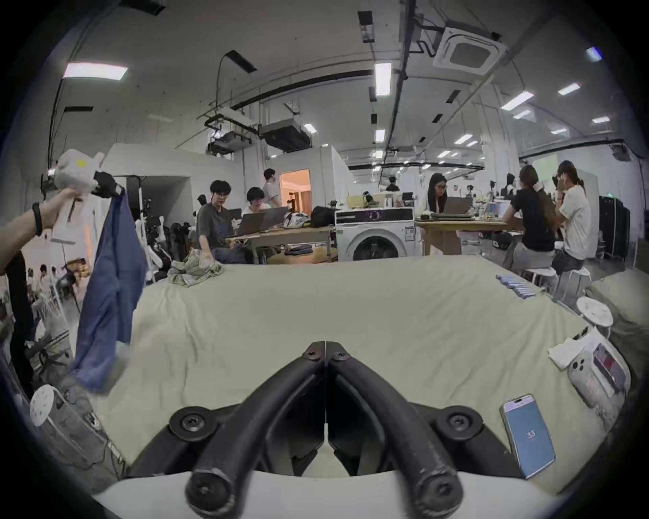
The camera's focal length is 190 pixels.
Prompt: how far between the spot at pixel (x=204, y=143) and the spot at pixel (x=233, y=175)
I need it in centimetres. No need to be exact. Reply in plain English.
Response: A string stretched from the spot at pixel (x=204, y=143) to the spot at pixel (x=233, y=175) would measure 150 centimetres.

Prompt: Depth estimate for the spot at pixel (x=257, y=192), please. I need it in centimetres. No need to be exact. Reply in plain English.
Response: The depth of the spot at pixel (x=257, y=192) is 215 centimetres.

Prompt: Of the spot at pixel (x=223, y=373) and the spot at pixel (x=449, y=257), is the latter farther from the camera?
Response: yes

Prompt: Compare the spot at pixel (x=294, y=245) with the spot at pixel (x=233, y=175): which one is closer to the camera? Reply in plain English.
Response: The spot at pixel (x=294, y=245) and the spot at pixel (x=233, y=175) differ in depth, and the closer of them is the spot at pixel (x=294, y=245).

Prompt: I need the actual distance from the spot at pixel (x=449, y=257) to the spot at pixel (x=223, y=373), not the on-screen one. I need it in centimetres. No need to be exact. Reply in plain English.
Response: A straight line from the spot at pixel (x=449, y=257) to the spot at pixel (x=223, y=373) would be 111 centimetres long.

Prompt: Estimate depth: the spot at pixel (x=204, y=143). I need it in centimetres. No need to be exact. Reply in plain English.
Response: Measured from the camera, the spot at pixel (x=204, y=143) is 455 centimetres away.

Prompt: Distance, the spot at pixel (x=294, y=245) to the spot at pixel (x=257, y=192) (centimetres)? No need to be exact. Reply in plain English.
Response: The Euclidean distance from the spot at pixel (x=294, y=245) to the spot at pixel (x=257, y=192) measures 81 centimetres.

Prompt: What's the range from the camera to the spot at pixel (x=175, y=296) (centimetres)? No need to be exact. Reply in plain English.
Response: The range from the camera to the spot at pixel (x=175, y=296) is 71 centimetres.

